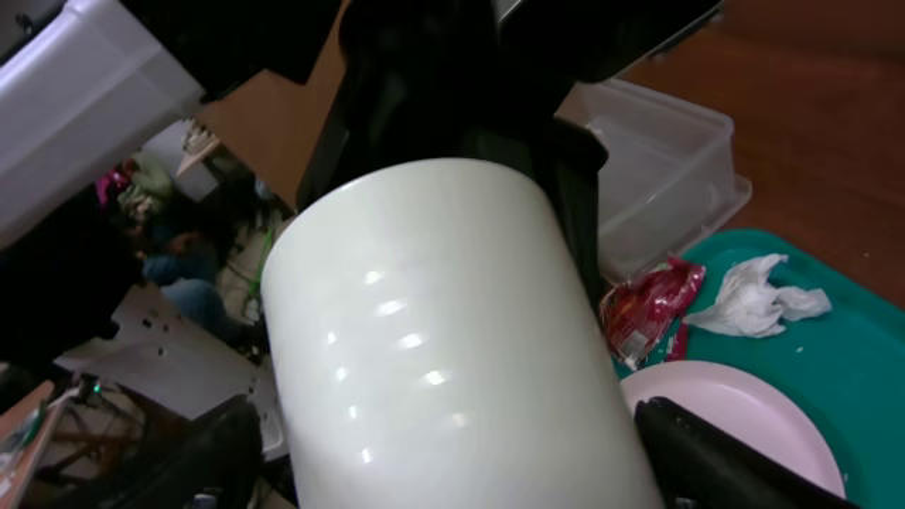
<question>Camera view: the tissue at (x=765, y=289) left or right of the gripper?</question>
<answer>right</answer>
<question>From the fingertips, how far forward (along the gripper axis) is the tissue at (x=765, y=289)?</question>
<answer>Roughly 28.2 centimetres ahead of the tips.</answer>
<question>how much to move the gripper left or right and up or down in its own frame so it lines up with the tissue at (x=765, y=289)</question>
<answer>The gripper should go 27.7 centimetres to the right and 12.4 centimetres down.</answer>
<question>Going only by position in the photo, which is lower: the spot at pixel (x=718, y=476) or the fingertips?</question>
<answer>The spot at pixel (x=718, y=476) is lower in the photo.</answer>
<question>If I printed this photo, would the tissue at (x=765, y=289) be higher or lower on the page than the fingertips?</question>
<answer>In the photo, the tissue at (x=765, y=289) appears higher than the fingertips.</answer>
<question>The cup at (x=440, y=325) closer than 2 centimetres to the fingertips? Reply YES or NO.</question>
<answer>NO</answer>
